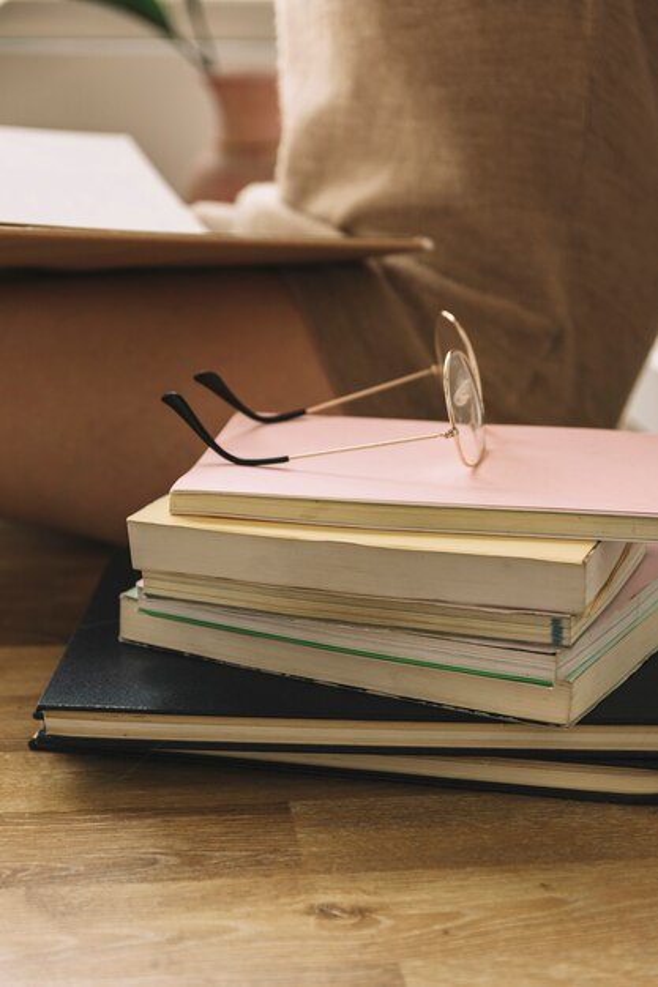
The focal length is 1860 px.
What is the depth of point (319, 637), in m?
0.773
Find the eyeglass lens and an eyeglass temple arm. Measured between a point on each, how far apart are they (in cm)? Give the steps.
Eyeglass lens: pixel (464, 407), depth ≈ 79.4 cm
Eyeglass temple arm: pixel (276, 461), depth ≈ 80.0 cm
Offset in the image plane ≈ 8.3 cm
Depth offset = 80.0 - 79.4 = 0.6 cm
Straight-line distance = sqrt(offset in the image plane^2 + depth offset^2) = sqrt(8.3^2 + 0.6^2) = 8.3 cm
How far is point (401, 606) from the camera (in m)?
0.752
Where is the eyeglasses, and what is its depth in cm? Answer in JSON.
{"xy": [444, 369], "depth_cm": 79.4}
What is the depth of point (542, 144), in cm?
101.3
